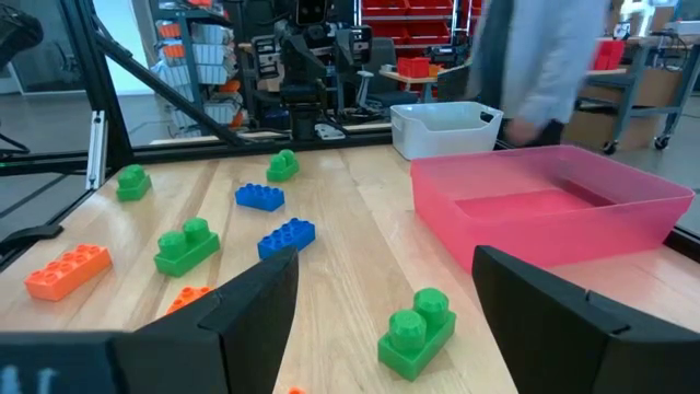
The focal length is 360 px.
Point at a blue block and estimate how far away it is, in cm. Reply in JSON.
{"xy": [295, 234], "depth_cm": 38.6}
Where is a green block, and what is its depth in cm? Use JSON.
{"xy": [421, 326], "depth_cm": 23.9}
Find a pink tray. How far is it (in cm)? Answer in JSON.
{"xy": [550, 203], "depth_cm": 47.9}
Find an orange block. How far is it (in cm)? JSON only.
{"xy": [69, 271], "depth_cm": 33.2}
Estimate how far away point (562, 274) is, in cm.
34.2
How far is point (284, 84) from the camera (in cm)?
65.3
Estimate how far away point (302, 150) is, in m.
0.71
